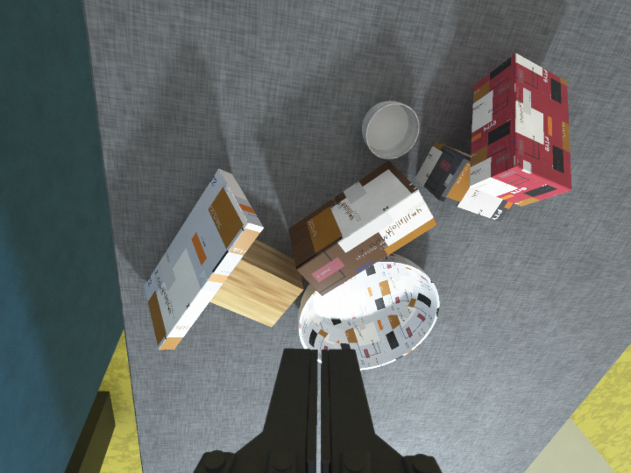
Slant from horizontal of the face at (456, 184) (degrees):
0
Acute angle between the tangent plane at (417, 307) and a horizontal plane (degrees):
60
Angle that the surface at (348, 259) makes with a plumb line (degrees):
90
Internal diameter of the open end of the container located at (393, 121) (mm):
43
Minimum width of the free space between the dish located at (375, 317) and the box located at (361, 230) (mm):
6
